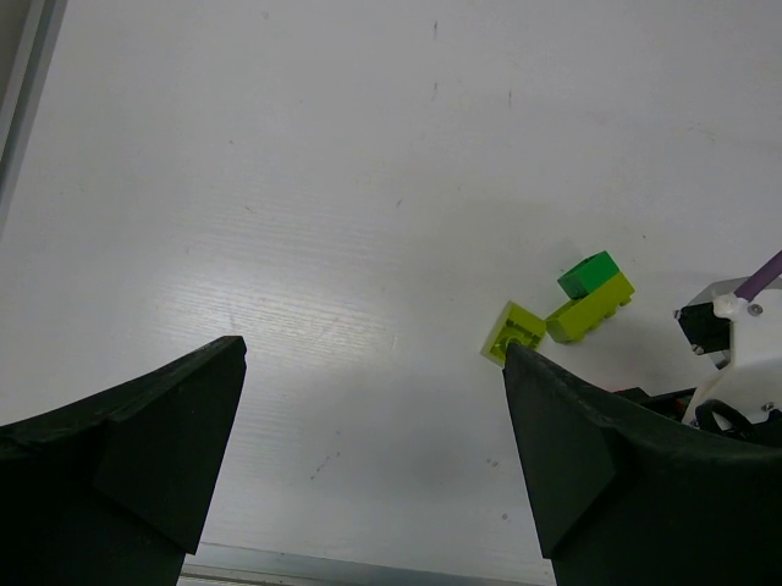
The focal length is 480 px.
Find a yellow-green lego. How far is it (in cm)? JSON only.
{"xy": [579, 316], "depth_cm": 35.0}
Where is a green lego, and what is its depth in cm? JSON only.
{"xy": [593, 271], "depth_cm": 35.5}
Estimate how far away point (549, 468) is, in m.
0.11
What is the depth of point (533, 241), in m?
0.39
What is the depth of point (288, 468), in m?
0.35
